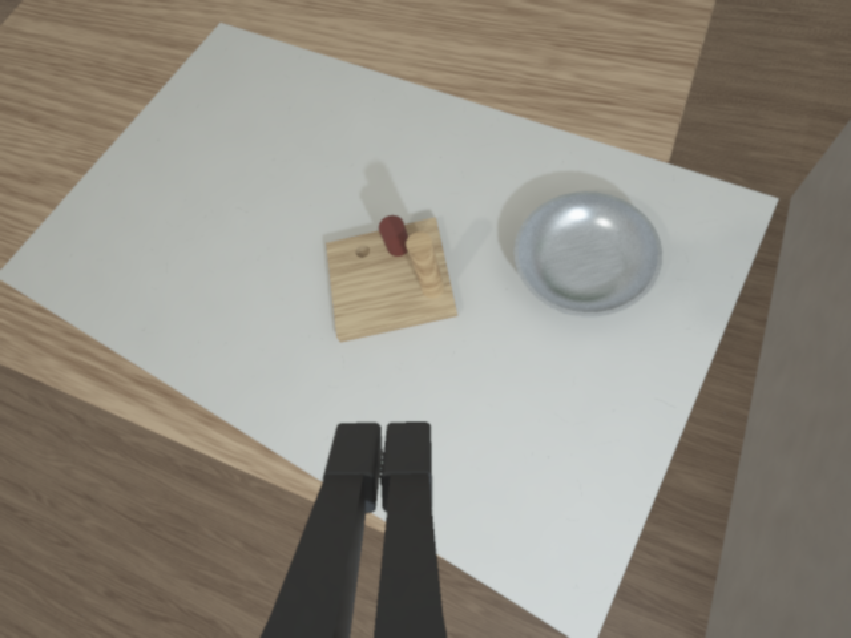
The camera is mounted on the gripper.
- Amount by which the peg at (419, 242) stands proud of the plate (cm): 7 cm
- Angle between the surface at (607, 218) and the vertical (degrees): 45 degrees
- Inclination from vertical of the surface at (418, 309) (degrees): 90 degrees
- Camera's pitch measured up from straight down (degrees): 25 degrees
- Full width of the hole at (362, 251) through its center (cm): 1 cm
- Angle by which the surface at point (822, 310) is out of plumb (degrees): 0 degrees
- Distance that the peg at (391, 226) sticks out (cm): 3 cm
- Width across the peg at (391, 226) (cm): 2 cm
